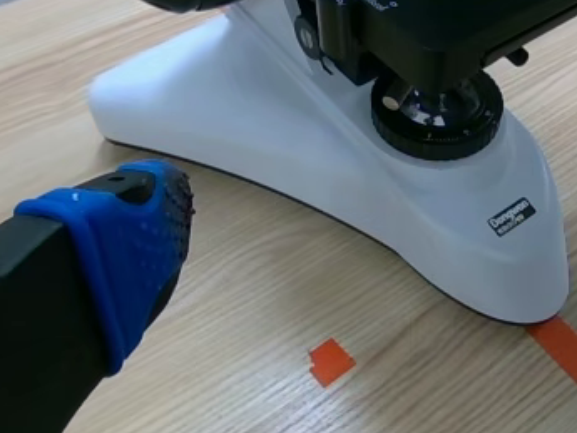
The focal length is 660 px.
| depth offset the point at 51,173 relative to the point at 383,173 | 4 in |
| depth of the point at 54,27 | 20 in |
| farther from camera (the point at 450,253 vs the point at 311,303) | The point at 311,303 |
